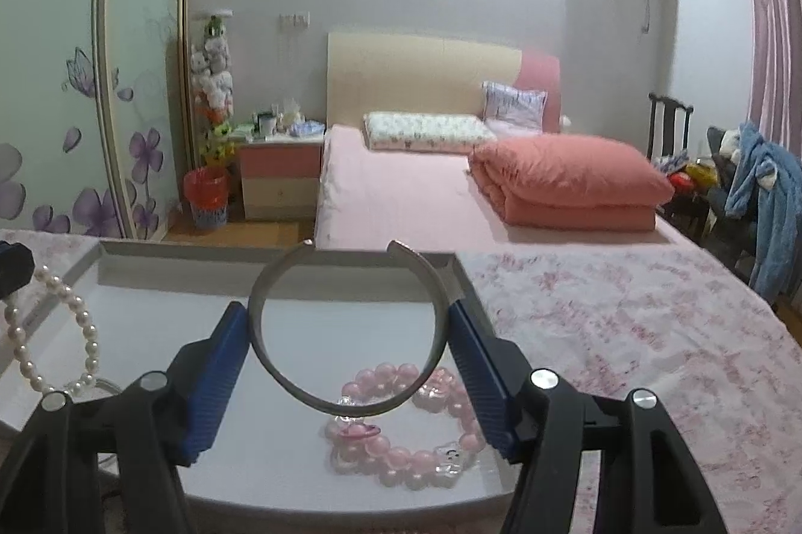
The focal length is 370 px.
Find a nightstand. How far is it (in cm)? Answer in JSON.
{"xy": [282, 167], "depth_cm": 192.5}
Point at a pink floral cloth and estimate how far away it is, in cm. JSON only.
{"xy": [617, 319], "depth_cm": 25.6}
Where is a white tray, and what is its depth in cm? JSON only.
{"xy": [343, 313], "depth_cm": 27.4}
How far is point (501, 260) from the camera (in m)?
0.350
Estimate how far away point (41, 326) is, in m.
0.200
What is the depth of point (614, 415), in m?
0.061
